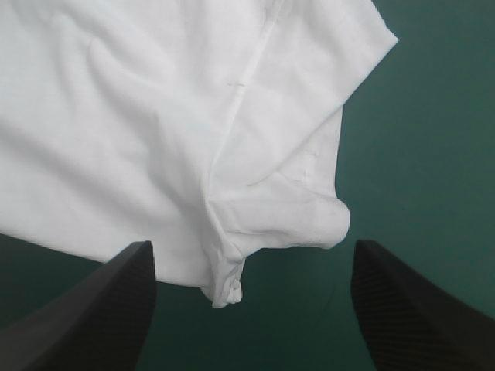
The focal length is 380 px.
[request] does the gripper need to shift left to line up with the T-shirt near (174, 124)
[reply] Yes
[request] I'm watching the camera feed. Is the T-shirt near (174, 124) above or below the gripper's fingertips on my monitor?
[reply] Above
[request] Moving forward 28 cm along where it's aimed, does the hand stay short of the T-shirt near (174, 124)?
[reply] No
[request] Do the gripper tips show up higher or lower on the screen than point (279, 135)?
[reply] Lower
